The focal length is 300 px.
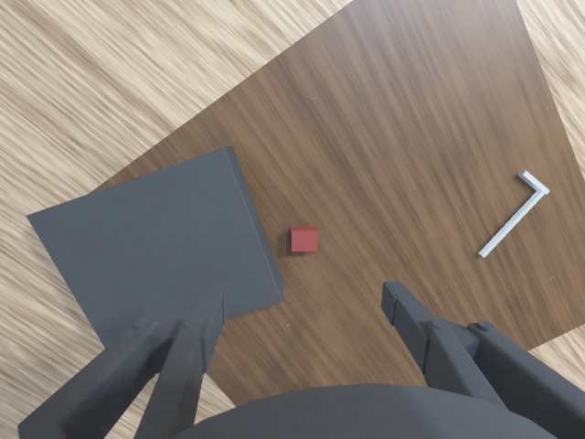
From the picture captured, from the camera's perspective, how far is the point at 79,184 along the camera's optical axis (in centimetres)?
23.4

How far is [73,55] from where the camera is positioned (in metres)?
0.209

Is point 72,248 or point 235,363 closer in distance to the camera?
point 72,248

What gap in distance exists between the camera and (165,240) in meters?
0.214

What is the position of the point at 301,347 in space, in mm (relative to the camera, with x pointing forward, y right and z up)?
(276, 8, -118)

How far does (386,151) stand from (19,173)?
282 millimetres

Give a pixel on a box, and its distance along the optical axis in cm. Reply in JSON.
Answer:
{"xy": [162, 244], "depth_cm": 21.5}

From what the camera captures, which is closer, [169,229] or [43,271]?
[169,229]

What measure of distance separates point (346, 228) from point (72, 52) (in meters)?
0.235

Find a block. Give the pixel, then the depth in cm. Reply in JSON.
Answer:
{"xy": [303, 239], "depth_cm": 23.4}

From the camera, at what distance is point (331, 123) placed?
22.1 centimetres

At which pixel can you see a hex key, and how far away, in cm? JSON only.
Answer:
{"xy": [519, 212], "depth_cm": 23.6}

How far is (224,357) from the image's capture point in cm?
27.8

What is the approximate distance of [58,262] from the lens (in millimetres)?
218

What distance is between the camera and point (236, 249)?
21.6 cm

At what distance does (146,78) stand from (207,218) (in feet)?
0.357

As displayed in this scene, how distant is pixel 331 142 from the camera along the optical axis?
0.225 metres

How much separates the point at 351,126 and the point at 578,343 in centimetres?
29.1

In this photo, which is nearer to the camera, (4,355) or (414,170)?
(414,170)

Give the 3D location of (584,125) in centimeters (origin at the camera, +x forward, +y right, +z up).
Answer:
(22.3, 21.7, 7.0)
